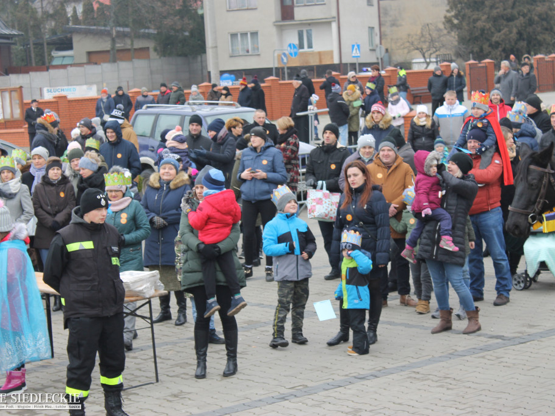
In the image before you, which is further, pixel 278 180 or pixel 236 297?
pixel 278 180

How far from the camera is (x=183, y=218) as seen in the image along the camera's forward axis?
24.3ft

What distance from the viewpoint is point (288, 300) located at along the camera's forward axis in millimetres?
7836

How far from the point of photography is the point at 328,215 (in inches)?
392

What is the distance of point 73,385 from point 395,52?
64074mm

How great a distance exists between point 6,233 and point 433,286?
184 inches

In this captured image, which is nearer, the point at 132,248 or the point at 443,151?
the point at 132,248

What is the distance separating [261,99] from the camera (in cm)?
2420

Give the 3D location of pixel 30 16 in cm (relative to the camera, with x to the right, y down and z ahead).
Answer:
(-2140, -1657, 6588)

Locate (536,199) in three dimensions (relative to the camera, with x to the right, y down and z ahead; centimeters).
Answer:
(284, -10, 835)

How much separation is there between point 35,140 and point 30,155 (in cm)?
173

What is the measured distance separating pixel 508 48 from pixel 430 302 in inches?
1784

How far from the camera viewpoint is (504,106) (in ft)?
38.4

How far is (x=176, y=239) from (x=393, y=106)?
13.7m

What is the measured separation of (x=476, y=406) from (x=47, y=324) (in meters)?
4.31

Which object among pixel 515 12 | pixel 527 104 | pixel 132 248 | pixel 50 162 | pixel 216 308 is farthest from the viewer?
pixel 515 12

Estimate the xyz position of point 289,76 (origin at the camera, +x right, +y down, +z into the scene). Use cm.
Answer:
(90, -965, 5584)

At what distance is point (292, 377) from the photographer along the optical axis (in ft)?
22.9

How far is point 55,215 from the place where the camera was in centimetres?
957

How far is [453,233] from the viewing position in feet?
26.1

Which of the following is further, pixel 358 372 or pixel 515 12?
pixel 515 12

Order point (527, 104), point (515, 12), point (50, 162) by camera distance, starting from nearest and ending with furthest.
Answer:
point (50, 162) < point (527, 104) < point (515, 12)

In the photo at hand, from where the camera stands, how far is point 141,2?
199 feet
